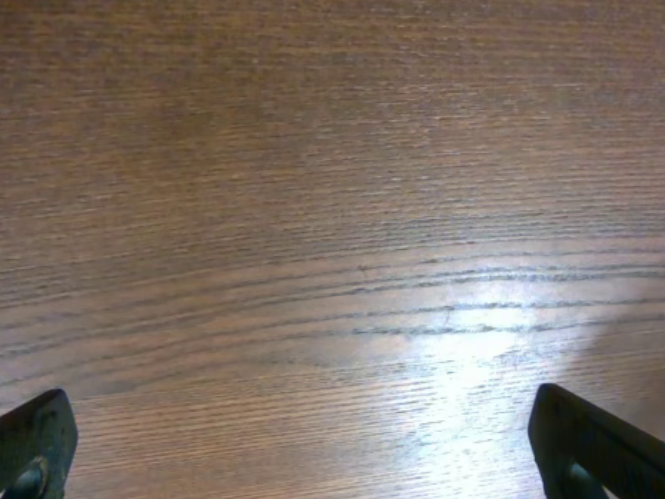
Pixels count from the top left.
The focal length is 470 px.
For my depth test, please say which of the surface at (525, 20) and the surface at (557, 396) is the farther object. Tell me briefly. The surface at (525, 20), I'd say.
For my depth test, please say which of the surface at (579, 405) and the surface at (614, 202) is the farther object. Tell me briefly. The surface at (614, 202), I'd say.
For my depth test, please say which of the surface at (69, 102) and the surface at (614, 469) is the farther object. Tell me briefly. The surface at (69, 102), I'd say.
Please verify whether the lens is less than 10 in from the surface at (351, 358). yes
